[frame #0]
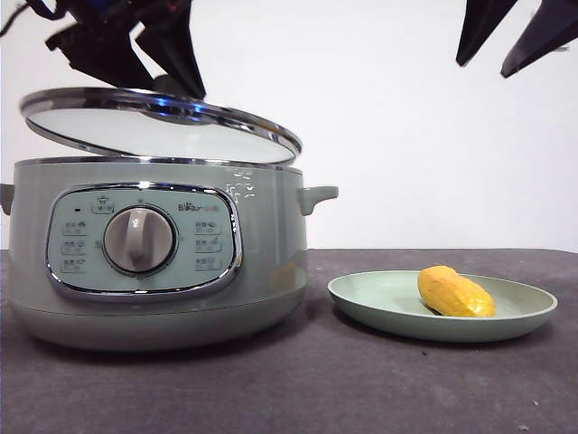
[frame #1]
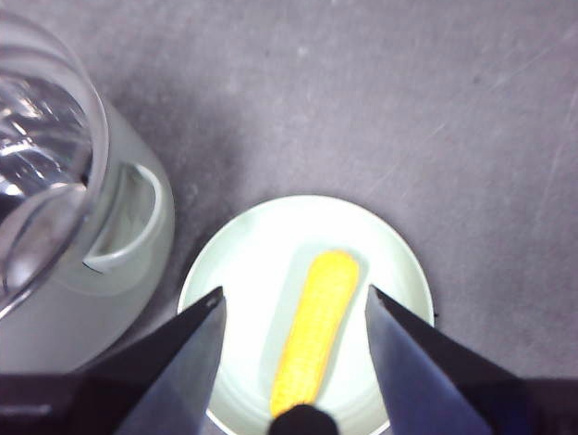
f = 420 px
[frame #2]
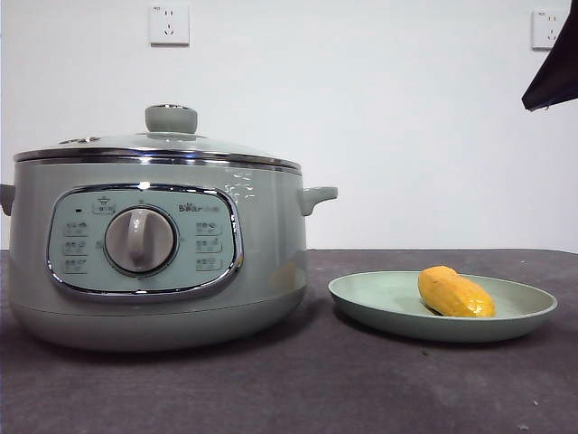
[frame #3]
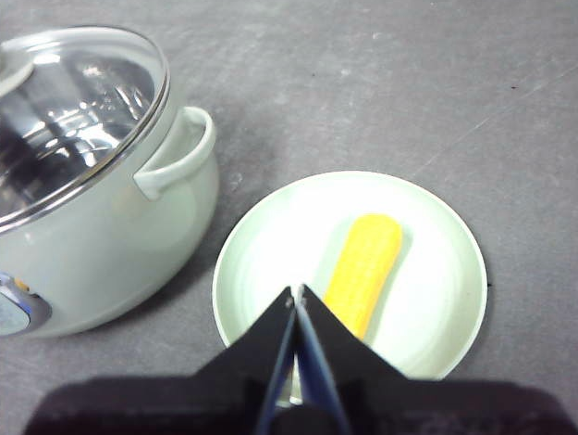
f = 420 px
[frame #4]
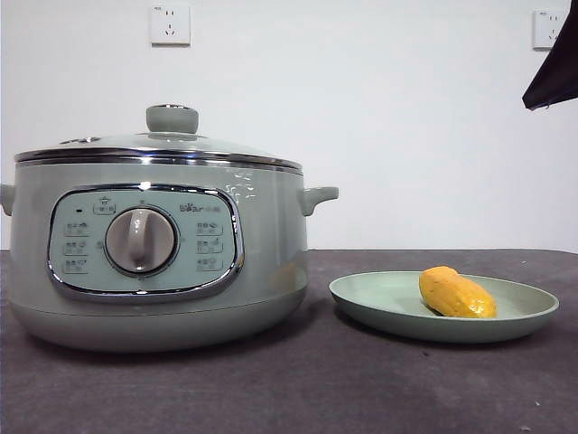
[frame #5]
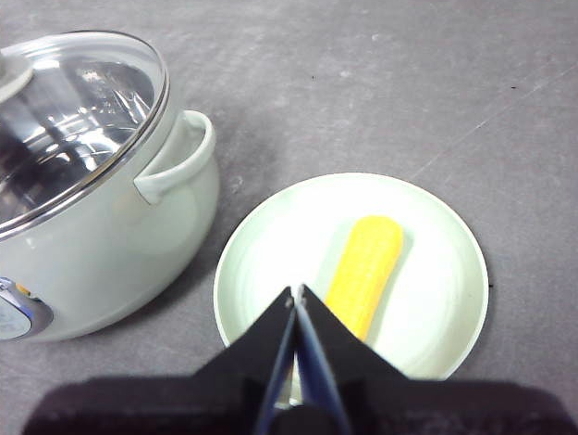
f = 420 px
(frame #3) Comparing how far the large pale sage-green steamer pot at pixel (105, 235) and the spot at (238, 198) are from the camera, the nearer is the large pale sage-green steamer pot at pixel (105, 235).
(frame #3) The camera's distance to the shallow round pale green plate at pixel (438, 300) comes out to 12.0 in.
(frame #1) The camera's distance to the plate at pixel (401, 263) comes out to 13.4 in.
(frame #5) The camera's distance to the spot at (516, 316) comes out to 11.5 in.
